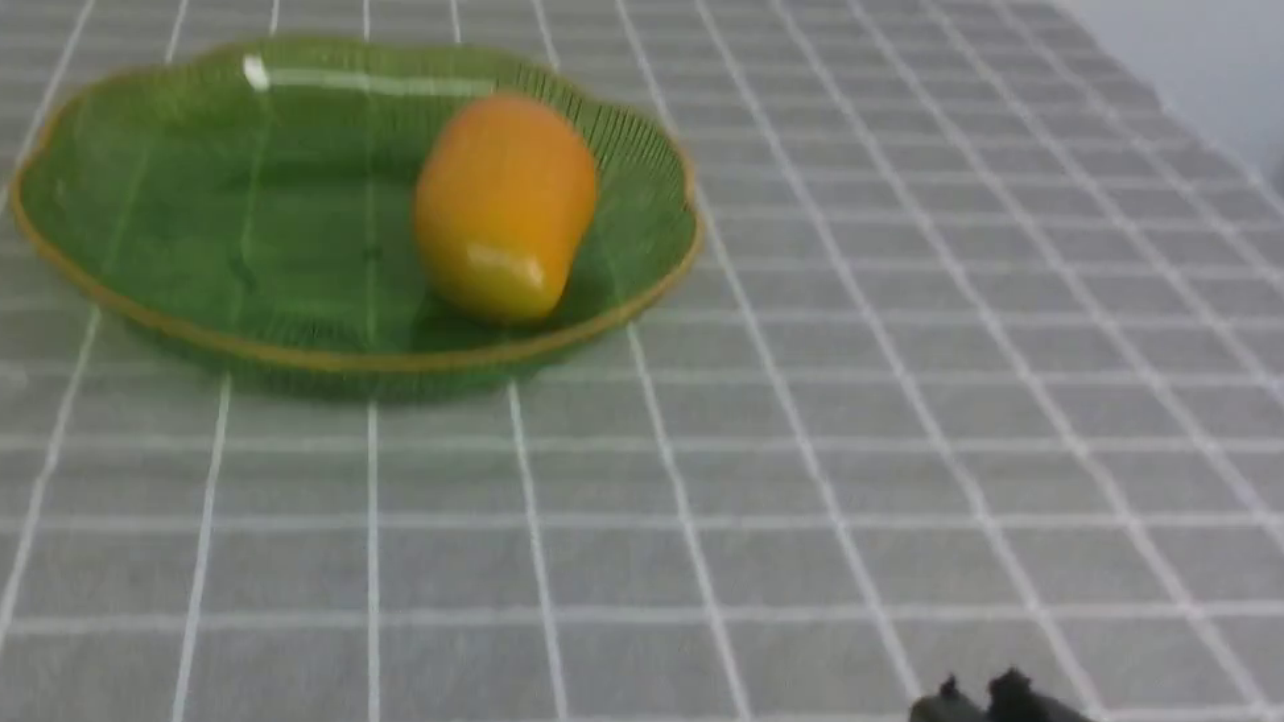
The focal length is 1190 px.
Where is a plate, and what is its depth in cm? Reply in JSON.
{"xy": [209, 193], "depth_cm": 48.1}
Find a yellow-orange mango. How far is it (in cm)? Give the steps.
Pixel: (508, 182)
Opposite edges: (419, 175), (582, 238)
Apparent size = sqrt((582 - 419)^2 + (238 - 175)^2) = 175 px
True size: about 6.1 cm
Depth = focal length * true size / apparent size = 1190 * 6.1 / 175 = 41.5 cm
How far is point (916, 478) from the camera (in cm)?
38.6
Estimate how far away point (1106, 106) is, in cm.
62.9
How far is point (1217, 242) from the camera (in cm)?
52.4
